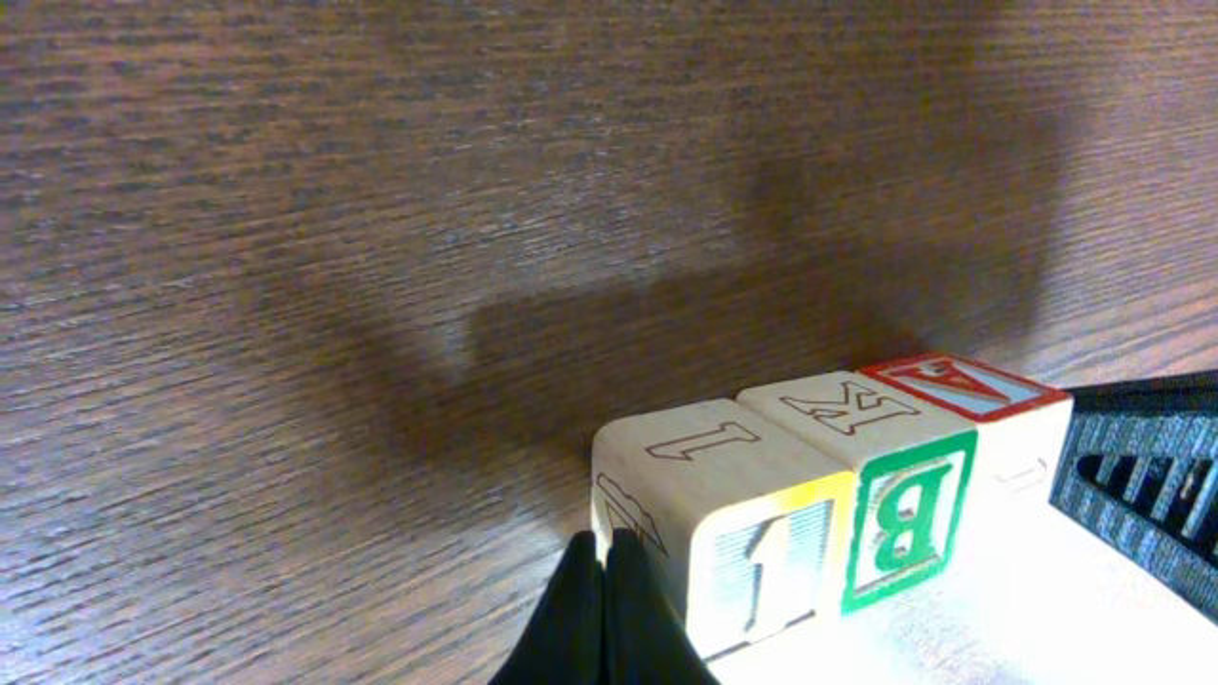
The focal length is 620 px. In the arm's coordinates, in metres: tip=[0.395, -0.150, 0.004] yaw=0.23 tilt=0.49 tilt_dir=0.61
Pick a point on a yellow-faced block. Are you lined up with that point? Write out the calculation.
Yellow-faced block: at (764, 552)
Going straight down, the gripper lands at: (567, 512)
Error right in the image ≈ 0.018 m
Error up in the image ≈ 0.006 m (measured parallel to the ground, though from here the point appears below the landing spot)
Image right, in the arm's axes = (cos(yaw), sin(yaw)) = (cos(0.23), sin(0.23)) = (0.974, 0.228)
Image up, in the arm's axes = (-sin(yaw), cos(yaw)) = (-0.228, 0.974)
Move = error right × image right + error up × image up = 0.018 × (0.974, 0.228) + 0.006 × (-0.228, 0.974) = (0.016, 0.010) m
Goal = tip + move = (0.395, -0.150) + (0.016, 0.010) = (0.411, -0.140) m
Distance to move = √(0.016² + 0.010²) = 0.019 m
Lined up (within 0.02 m)? 0.019 < 0.02, so yes
